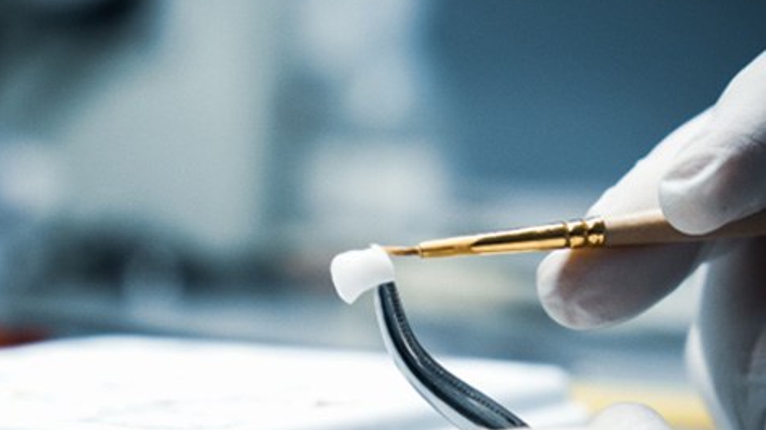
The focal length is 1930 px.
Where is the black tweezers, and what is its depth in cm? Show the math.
Position in the image: (435, 374)
Endpoints: (375, 290), (490, 429)
Span in the image = √((490 − 375)² + (429 − 290)²) = 180 px
Actual span ≈ 3.0 cm
Distance = focal length × actual span ÷ span in the image = 1930 × 3.0 ÷ 180 = 32.2 cm
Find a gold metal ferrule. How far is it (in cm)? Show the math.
Position in the image: (516, 240)
Endpoints: (391, 252), (605, 231)
Span in the image = √((605 − 391)² + (252 − 231)²) = 215 px
Actual span ≈ 3.5 cm
Distance = focal length × actual span ÷ span in the image = 1930 × 3.5 ÷ 215 = 31.4 cm
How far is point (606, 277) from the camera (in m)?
0.350
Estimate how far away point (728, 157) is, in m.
0.320
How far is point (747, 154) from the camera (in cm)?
32.1
